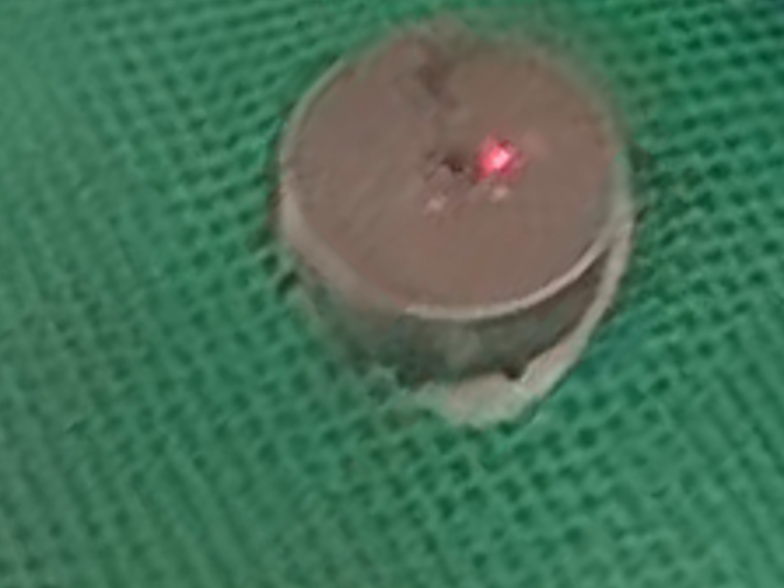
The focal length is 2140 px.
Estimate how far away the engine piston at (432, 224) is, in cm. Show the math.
Edges: (458, 18), (458, 426)
Physical size ~ 12.4 cm
Apparent size = 426 - 18 = 408 px
Distance from the camera = focal length * physical size / apparent size = 2140 * 12.4 / 408 = 65.0 cm
